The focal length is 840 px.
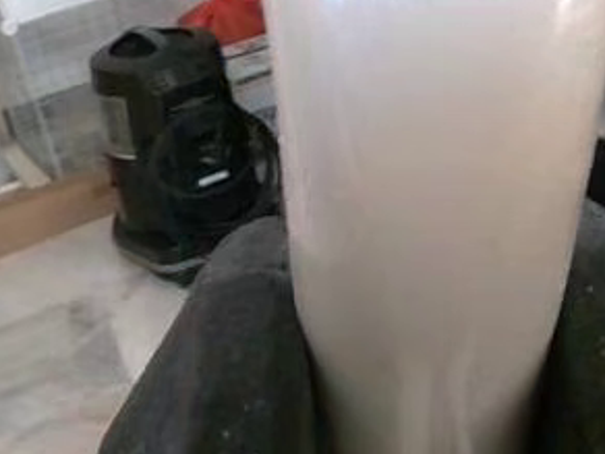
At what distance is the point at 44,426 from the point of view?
4.086 feet

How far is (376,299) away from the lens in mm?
60

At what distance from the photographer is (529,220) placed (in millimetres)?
58

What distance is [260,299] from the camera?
7.5 centimetres

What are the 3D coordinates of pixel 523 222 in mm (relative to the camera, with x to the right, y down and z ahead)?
(15, 0, 58)

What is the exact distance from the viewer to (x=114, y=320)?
1.445 metres

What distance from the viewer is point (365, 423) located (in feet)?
0.220

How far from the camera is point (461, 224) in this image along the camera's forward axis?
56 mm

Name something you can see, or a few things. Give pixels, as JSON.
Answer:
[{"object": "dustpan handle", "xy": [446, 79]}]

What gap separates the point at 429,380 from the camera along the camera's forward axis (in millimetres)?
65
